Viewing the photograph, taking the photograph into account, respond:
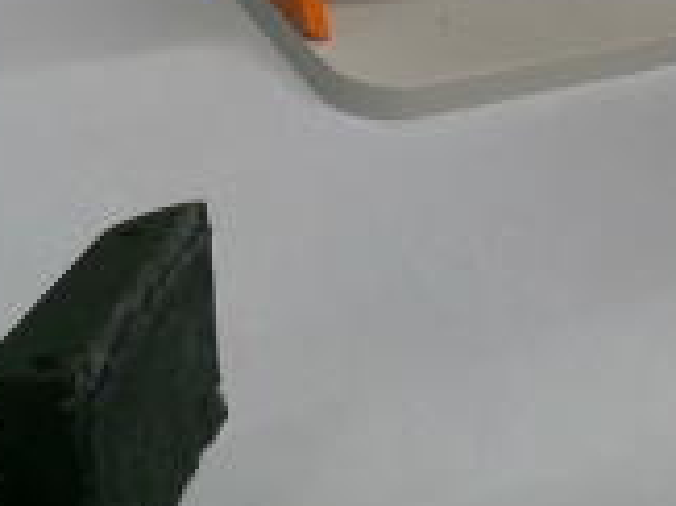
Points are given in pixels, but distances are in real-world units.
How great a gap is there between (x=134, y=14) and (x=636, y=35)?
0.172 m

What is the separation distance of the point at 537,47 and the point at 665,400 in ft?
0.461

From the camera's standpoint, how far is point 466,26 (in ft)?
0.981

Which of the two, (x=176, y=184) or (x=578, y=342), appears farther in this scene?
(x=176, y=184)

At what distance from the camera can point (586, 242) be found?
0.234m

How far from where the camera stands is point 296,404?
18.7 cm

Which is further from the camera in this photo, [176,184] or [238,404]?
[176,184]

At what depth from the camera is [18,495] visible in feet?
0.235

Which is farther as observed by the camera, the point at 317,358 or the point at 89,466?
the point at 317,358

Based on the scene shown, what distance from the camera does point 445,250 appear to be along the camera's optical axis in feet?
0.740

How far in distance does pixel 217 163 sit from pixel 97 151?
0.103 feet

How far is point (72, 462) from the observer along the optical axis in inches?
2.76

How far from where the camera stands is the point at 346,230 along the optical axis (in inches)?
8.99

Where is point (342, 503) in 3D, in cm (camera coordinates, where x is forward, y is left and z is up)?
(17.1, -0.1, -4.6)

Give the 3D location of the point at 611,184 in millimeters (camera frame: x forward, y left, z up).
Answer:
(254, -80, 20)

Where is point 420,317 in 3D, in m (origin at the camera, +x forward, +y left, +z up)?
(0.208, -0.020, -0.015)

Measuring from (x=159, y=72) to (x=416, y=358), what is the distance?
0.128 metres

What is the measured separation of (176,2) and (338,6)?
5.6cm

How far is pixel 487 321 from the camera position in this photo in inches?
8.22

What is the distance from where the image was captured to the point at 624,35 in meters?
0.306

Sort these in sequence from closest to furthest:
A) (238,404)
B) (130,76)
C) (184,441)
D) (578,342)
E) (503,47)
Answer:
(184,441) < (238,404) < (578,342) < (130,76) < (503,47)

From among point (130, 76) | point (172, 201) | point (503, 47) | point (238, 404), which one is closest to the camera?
point (238, 404)

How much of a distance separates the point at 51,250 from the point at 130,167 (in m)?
0.035
